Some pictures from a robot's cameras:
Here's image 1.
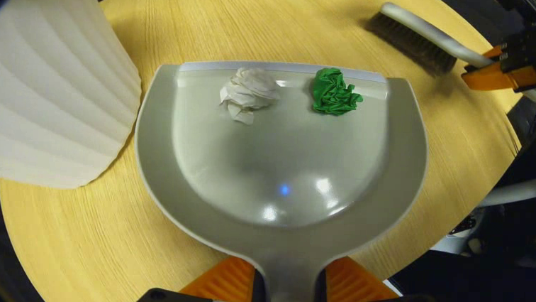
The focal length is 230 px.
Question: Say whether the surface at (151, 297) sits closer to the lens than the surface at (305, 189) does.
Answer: yep

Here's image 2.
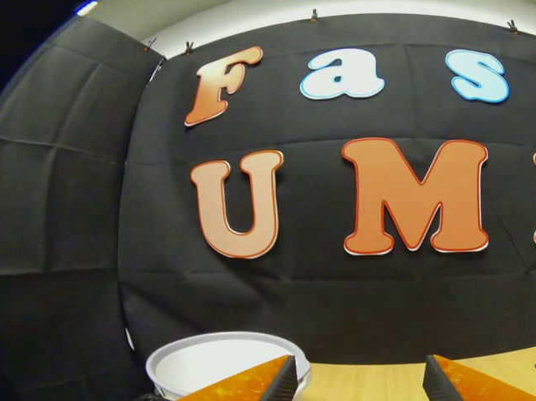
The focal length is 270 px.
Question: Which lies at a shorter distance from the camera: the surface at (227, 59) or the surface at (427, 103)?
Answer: Depth-wise, of the surface at (227, 59) and the surface at (427, 103), the nearer is the surface at (427, 103).

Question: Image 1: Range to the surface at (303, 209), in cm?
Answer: The picture puts the surface at (303, 209) at a depth of 12.3 centimetres.

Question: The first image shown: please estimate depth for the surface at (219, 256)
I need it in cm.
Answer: Looking through the camera, the surface at (219, 256) is about 12.6 centimetres away.

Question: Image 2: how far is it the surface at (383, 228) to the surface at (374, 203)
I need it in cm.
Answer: The direct distance between the surface at (383, 228) and the surface at (374, 203) works out to 6.3 centimetres.

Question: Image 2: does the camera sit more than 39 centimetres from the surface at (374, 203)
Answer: yep

